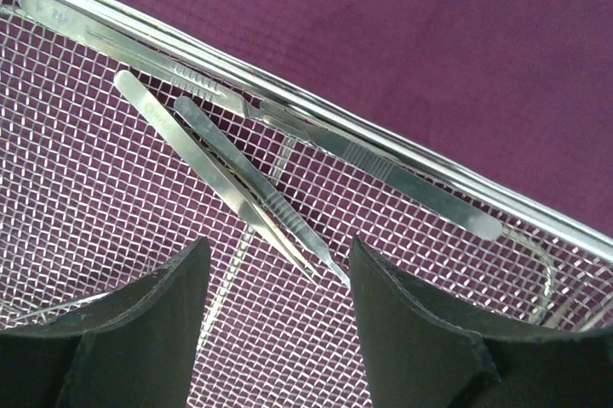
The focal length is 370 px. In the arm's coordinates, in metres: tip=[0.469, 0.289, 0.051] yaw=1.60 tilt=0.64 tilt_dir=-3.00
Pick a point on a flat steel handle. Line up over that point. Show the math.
Flat steel handle: pixel (379, 166)
Where the gripper would land: (283, 224)
Error right in the image ≈ 0.043 m
Error up in the image ≈ 0.029 m
Image right, in the arm's axes = (cos(yaw), sin(yaw)) = (cos(1.60), sin(1.60)) = (-0.029, 1.000)
Image up, in the arm's axes = (-sin(yaw), cos(yaw)) = (-1.000, -0.029)
Move = error right × image right + error up × image up = 0.043 × (-0.029, 1.000) + 0.029 × (-1.000, -0.029) = (-0.030, 0.042) m
New position = tip + move = (0.469, 0.289) + (-0.030, 0.042) = (0.439, 0.331) m
Length of the move = √((-0.030)² + 0.042²) = 0.052 m
Lined up before moving (within 0.02 m)? 0.052 ≥ 0.02, so no
